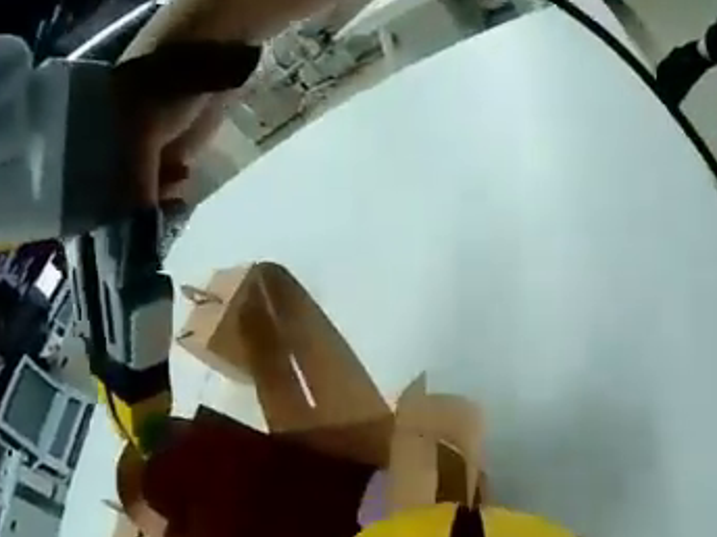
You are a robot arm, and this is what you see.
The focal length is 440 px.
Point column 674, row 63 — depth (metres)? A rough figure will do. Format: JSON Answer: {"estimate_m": 0.69}
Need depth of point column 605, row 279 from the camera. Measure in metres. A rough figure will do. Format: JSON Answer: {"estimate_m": 0.25}
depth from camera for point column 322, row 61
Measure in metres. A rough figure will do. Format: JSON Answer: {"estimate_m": 4.24}
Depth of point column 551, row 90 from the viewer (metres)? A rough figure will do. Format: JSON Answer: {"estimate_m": 0.44}
